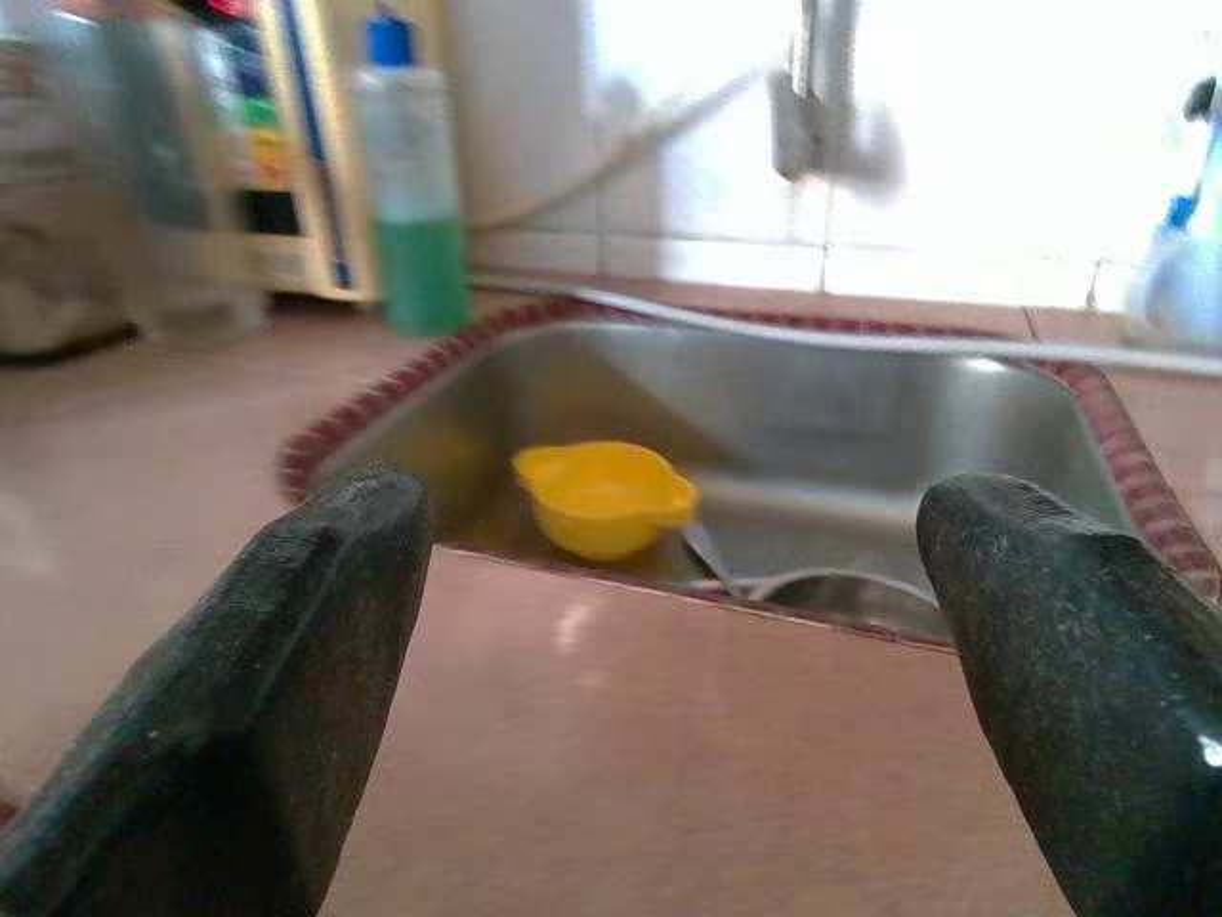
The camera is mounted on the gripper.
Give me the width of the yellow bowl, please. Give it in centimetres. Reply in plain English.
Best guess: 11.7 cm.
